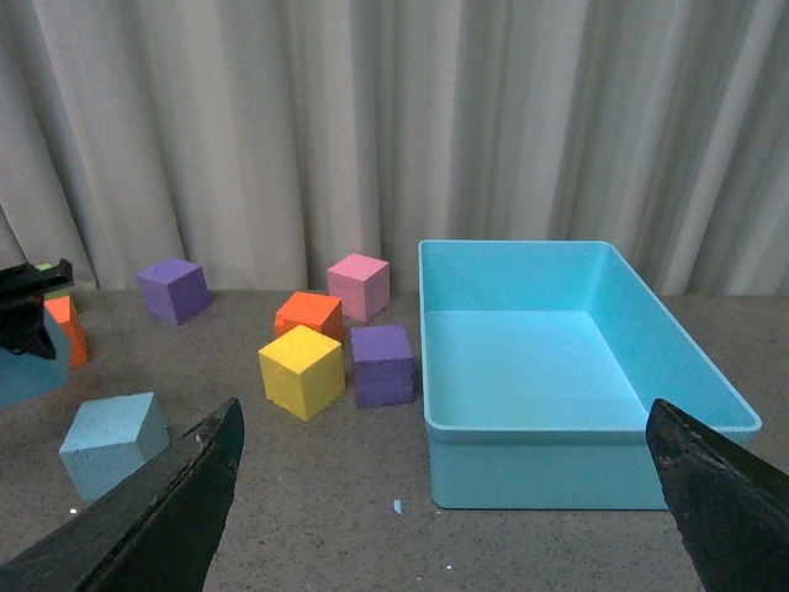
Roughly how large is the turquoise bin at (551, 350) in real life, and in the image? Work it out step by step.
Actual size ≈ 27.9 cm
Opposite edges: (423, 374), (723, 374)
Apparent size = 723 − 423 = 300 px
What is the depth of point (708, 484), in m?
0.082
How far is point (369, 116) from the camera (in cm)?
61.5
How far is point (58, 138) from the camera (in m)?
0.632
